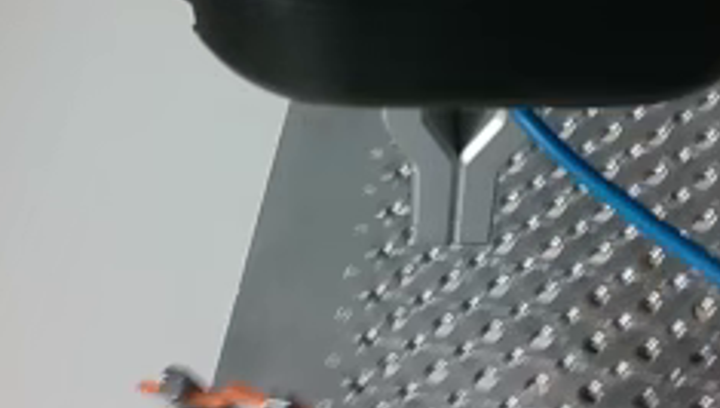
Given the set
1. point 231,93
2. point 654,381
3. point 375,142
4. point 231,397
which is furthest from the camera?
point 231,93

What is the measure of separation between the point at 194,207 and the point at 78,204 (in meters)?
0.06

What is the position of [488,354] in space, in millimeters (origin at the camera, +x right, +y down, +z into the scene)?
(52, 60, 374)

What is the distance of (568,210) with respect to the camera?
397 mm

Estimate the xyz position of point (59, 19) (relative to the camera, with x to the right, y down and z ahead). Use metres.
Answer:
(-0.166, -0.102, 0.520)

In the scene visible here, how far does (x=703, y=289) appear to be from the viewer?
0.37 meters

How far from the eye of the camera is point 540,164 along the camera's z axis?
1.345 feet

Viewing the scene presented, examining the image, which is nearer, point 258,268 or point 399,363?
point 399,363

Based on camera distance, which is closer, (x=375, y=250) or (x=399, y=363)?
(x=399, y=363)

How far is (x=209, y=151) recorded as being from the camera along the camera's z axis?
1.484 feet

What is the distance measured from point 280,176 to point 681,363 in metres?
0.19

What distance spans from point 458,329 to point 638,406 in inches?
2.97

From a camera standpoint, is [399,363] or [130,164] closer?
[399,363]

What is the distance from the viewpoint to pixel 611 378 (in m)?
0.36

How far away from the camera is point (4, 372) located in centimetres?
41.6

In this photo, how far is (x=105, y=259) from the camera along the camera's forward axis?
1.422ft

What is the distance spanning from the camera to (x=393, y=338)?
0.38 meters

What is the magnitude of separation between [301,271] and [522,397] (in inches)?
4.30

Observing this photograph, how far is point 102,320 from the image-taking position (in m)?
0.42

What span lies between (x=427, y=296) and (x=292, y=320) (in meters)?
0.06

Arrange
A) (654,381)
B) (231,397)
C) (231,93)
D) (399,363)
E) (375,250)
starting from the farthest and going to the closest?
(231,93) → (375,250) → (399,363) → (654,381) → (231,397)

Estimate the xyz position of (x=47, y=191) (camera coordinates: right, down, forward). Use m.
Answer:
(-0.152, -0.006, 0.459)

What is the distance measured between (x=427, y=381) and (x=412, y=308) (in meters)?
0.03
